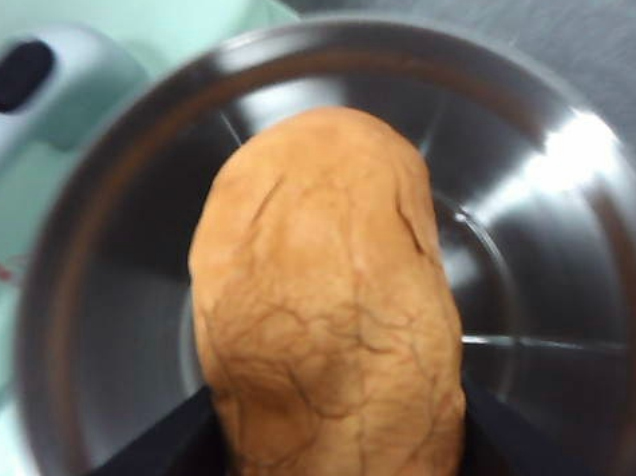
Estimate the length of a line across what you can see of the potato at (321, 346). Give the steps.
True size ≈ 4.5 cm
Edges: (203, 372), (458, 317)
Size in the image = √((458 − 203)² + (372 − 317)²) = 261 px
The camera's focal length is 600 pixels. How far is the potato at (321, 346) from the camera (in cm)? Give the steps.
Depth = focal length × true size / size in the image = 600 × 4.5 / 261 = 10.3 cm
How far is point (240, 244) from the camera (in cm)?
10.3
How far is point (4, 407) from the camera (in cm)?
22.0
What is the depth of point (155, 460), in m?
0.087
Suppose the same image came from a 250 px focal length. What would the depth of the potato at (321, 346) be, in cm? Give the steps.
Depth = focal length × true size / size in the image = 250 × 4.5 / 261 = 4.3 cm
